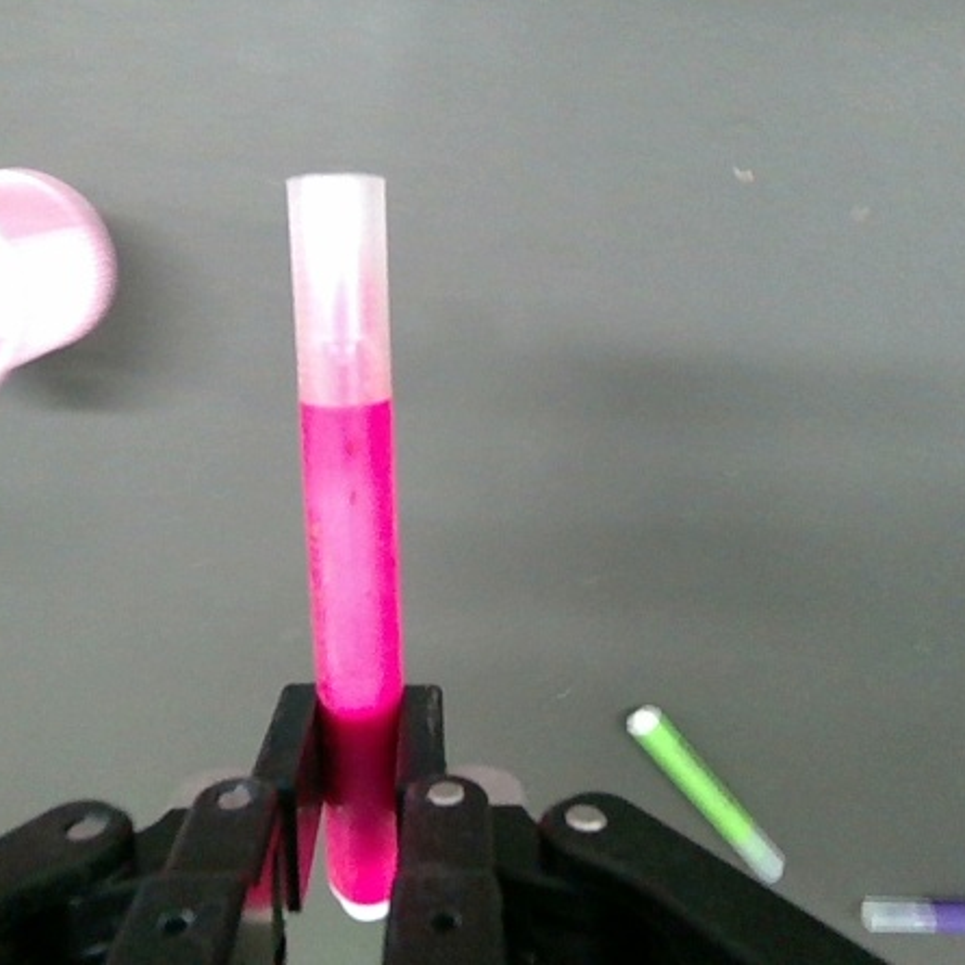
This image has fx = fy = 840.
In camera coordinates, the pink marker seen at (335,207) has a depth of 5 inches.
The span of the pink marker seen at (335,207) along its longest direction is 5 inches.
